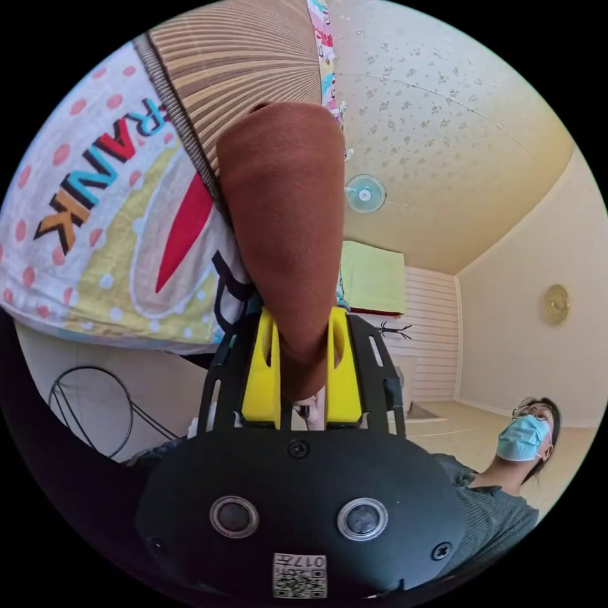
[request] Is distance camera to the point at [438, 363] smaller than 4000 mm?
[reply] Yes
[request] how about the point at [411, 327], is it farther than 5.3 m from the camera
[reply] No
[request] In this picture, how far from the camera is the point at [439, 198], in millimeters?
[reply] About 1257 mm from the camera.
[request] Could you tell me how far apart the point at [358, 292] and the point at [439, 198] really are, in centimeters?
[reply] About 138.6 cm apart.
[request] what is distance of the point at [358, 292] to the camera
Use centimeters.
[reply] Depth: 204.7 cm.
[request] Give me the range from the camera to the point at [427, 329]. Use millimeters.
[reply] Depth: 2168 mm.
